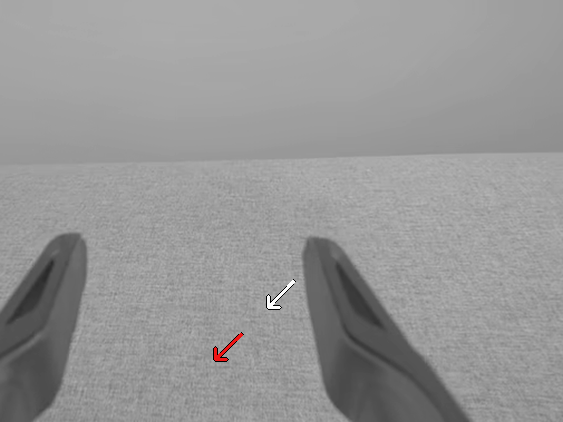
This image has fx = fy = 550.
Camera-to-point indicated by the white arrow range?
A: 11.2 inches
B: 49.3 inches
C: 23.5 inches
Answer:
A
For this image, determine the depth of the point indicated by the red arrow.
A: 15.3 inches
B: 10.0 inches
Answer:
B
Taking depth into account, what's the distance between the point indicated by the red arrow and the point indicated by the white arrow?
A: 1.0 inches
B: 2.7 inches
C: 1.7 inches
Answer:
C
